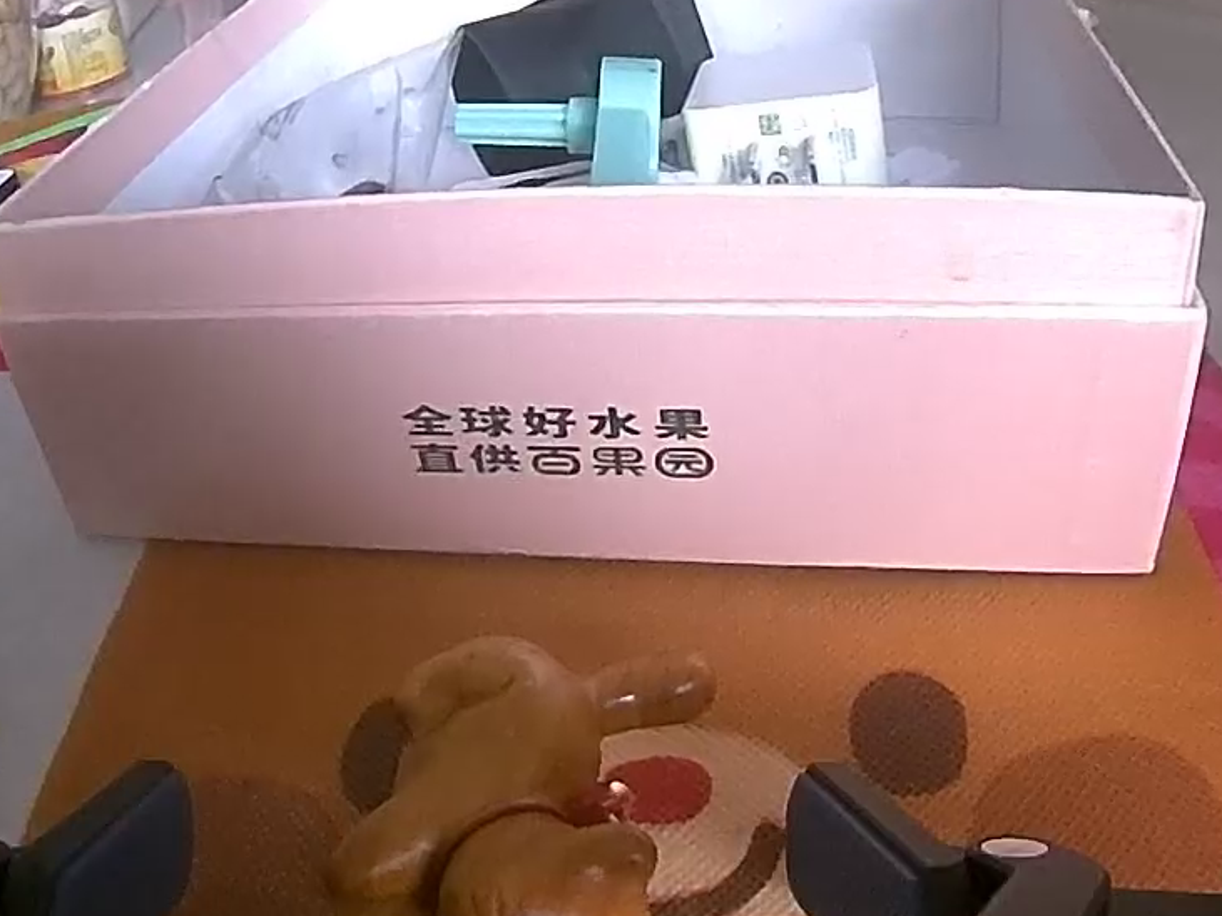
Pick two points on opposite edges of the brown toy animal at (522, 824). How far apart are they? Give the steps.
True span ≈ 3.1 cm
Edges: (391, 793), (655, 856)
Apparent span = √((655 - 391)² + (856 - 793)²) = 271 px
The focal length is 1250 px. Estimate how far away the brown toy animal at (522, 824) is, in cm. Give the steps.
Depth = focal length × true span / apparent span = 1250 × 3.1 / 271 = 14.3 cm
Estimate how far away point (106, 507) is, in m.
0.233
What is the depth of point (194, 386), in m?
0.208
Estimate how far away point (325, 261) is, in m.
0.188
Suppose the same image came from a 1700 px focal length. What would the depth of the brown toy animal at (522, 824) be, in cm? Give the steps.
Depth = focal length × true span / apparent span = 1700 × 3.1 / 271 = 19.4 cm
